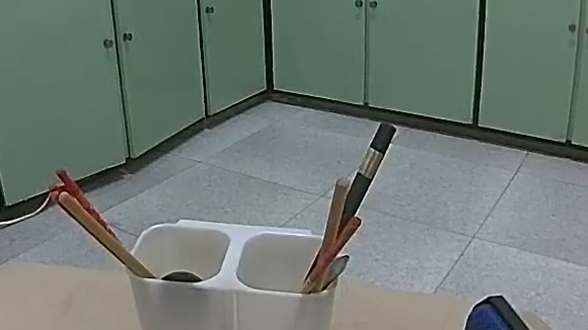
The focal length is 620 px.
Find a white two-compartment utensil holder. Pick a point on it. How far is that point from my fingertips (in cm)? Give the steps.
Where the fingertips would meet: pixel (218, 297), depth ≈ 12.9 cm
White two-compartment utensil holder: pixel (249, 311), depth ≈ 41.0 cm
Forward = object depth - fingertip depth = 41.0 - 12.9 = 28.1 cm
Right of the fingertips ≈ 2.4 cm
Down from the fingertips ≈ 9.0 cm
Distance = √(forward² + right² + down²) = √(28.1² + 2.4² + 9.0²) = 29.6 cm
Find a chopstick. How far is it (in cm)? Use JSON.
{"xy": [74, 211], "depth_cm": 37.2}
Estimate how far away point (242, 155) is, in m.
2.17
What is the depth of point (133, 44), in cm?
200.1
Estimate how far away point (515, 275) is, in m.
1.36
